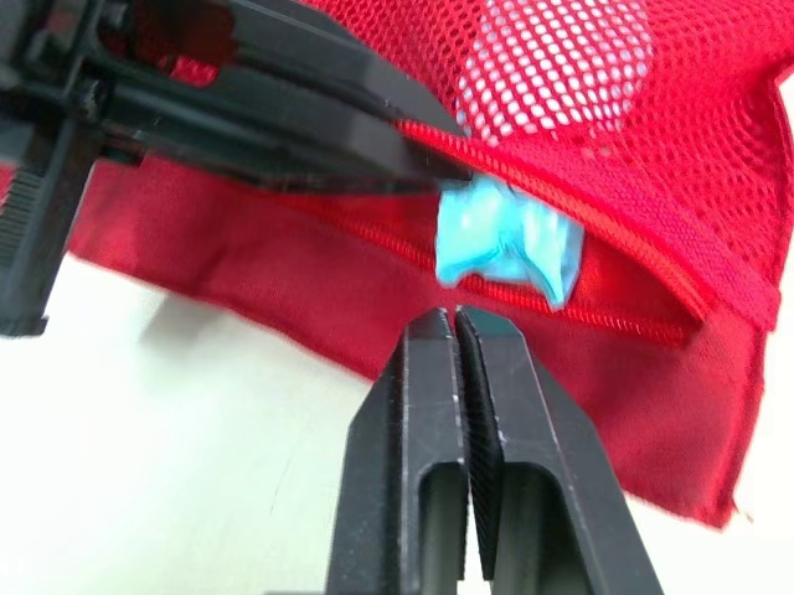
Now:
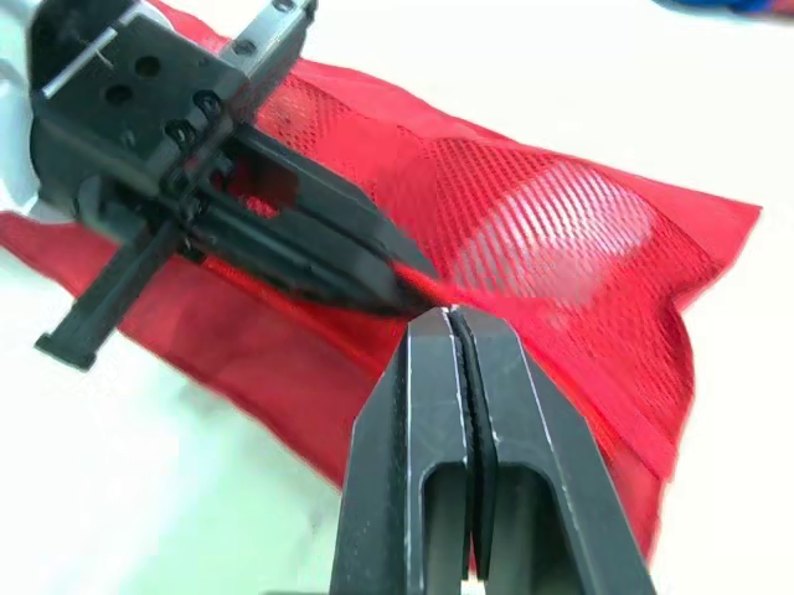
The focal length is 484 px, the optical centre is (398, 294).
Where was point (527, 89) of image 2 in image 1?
out of view
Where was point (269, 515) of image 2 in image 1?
[317, 515]
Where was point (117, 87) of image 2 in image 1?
out of view
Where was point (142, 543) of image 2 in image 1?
[174, 568]
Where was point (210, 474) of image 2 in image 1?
[235, 475]
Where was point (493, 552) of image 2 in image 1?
on the gripper
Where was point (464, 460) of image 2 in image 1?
on the gripper
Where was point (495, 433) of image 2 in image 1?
on the gripper
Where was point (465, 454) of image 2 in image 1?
on the gripper
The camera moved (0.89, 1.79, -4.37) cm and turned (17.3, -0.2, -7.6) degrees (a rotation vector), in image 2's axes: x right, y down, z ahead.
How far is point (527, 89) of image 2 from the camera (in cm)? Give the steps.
Match in image 1: out of view, so can't triangulate
Depth by eye ≈ 27.7 cm
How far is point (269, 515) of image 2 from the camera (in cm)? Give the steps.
Match in image 1: (317, 515)
Lens distortion: small
Without the rotation = (317, 515) rotated by (-17.3, 0.2, 7.6) degrees = (256, 710)
Disparity in y = 710 - 515 = 195 px
Pixels from centre = 710 - 294 = 416 px
Depth = (focal length · move down - pixels from centre · move ahead) / disparity = (484 · 1.79 - 416 · (-4.37)) / 195 = (866.36 - (-1817.92)) / 195 = 2684.28 / 195 = 13.8 cm
